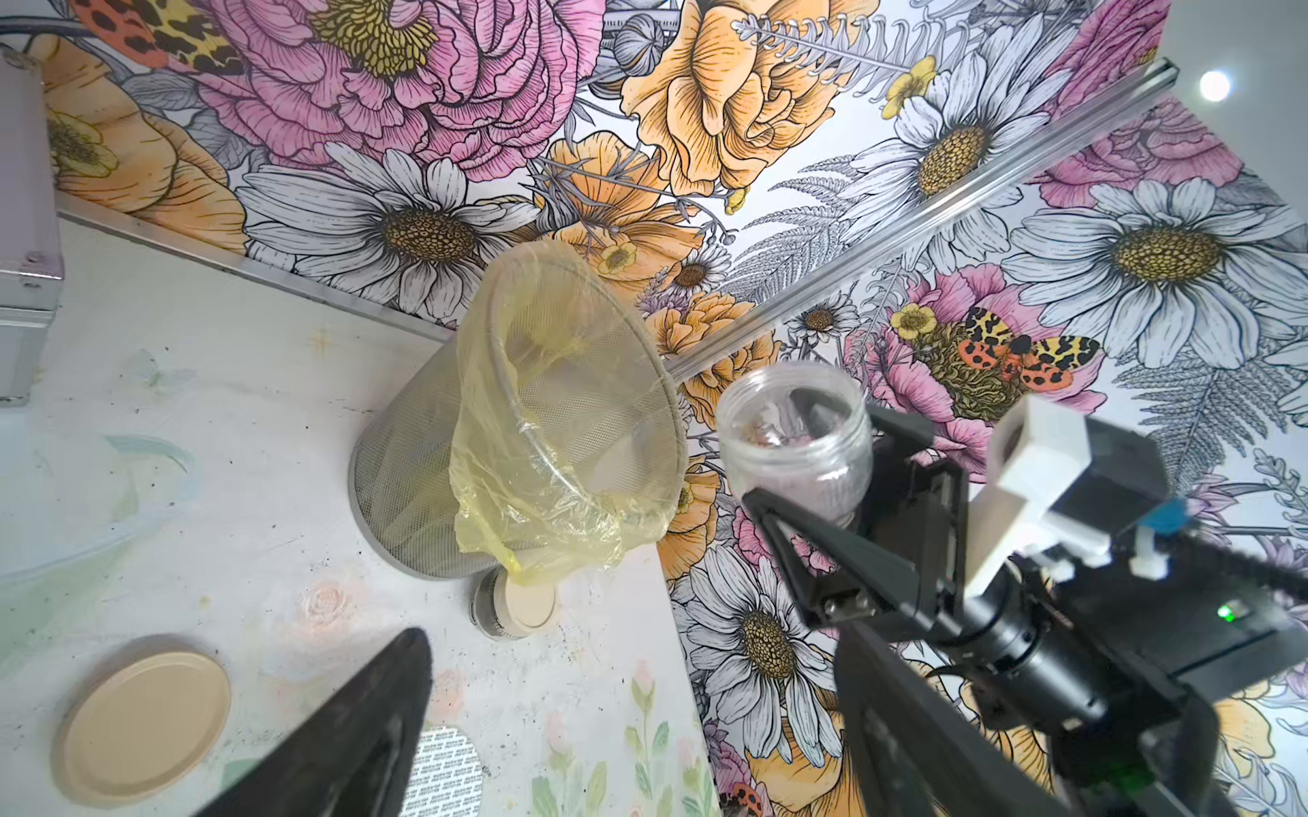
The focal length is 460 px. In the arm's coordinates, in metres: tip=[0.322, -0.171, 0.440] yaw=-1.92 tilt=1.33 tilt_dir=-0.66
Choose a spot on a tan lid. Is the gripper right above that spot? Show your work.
Tan lid: at (138, 733)
Going straight down, the gripper lands at: (143, 767)
Error right in the image ≈ -0.012 m
Error up in the image ≈ 0.016 m
Image right, in the arm's axes = (cos(yaw), sin(yaw)) = (cos(-1.92), sin(-1.92)) = (-0.342, -0.940)
Image up, in the arm's axes = (-sin(yaw), cos(yaw)) = (0.940, -0.342)
Move = error right × image right + error up × image up = -0.012 × (-0.342, -0.940) + 0.016 × (0.940, -0.342) = (0.019, 0.006) m
Target = tip + move = (0.322, -0.171) + (0.019, 0.006) = (0.341, -0.165) m
Length of the move = √(0.019² + 0.006²) = 0.01992 m
Lined up (within 0.02 m)? 0.01992 < 0.02, so yes
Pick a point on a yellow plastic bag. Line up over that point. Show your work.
Yellow plastic bag: at (524, 478)
Going straight down, the gripper lands at: (143, 767)
Error right in the image ≈ 0.081 m
Error up in the image ≈ 0.145 m
Image right, in the arm's axes = (cos(yaw), sin(yaw)) = (cos(-1.92), sin(-1.92)) = (-0.342, -0.940)
Image up, in the arm's axes = (-sin(yaw), cos(yaw)) = (0.940, -0.342)
Move = error right × image right + error up × image up = 0.081 × (-0.342, -0.940) + 0.145 × (0.940, -0.342) = (0.109, -0.126) m
Target = tip + move = (0.322, -0.171) + (0.109, -0.126) = (0.431, -0.297) m
Length of the move = √(0.109² + (-0.126)²) = 0.167 m
Lined up before moving (within 0.02 m)? 0.167 ≥ 0.02, so no
